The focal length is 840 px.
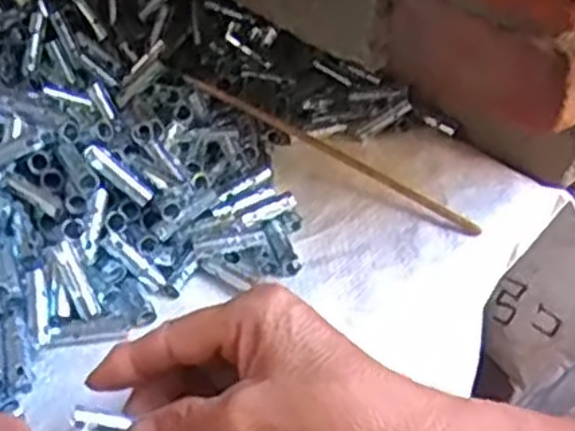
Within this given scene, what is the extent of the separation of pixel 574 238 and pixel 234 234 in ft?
0.785

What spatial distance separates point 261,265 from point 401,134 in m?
0.140

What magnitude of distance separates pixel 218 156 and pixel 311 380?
0.235m

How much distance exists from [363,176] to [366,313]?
0.320 feet

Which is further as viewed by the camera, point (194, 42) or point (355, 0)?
point (194, 42)

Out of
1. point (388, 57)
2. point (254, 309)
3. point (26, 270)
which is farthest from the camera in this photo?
point (388, 57)

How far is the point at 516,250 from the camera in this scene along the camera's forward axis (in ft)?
1.633

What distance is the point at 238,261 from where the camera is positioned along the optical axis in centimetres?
46.3

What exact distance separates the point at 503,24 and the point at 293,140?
163 mm

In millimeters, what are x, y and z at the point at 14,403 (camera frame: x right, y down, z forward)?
(-128, 88, 396)

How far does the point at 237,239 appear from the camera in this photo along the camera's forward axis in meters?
0.451

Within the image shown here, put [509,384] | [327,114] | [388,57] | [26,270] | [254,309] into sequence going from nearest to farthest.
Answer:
[254,309], [26,270], [388,57], [327,114], [509,384]

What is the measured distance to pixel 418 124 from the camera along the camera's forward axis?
54.2cm

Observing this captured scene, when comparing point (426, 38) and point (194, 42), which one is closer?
point (426, 38)

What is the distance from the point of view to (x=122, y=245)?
43.8 centimetres

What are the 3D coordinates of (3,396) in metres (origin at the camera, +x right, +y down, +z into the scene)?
(-0.133, 0.085, 0.395)

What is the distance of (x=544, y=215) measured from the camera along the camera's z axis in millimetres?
508

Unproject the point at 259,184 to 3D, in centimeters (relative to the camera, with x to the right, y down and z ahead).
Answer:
(-1.6, -1.8, 48.7)

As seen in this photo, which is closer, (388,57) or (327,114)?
(388,57)

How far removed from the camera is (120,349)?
349 millimetres

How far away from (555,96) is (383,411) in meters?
0.203

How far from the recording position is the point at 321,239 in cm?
47.3

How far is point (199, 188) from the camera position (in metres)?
0.463
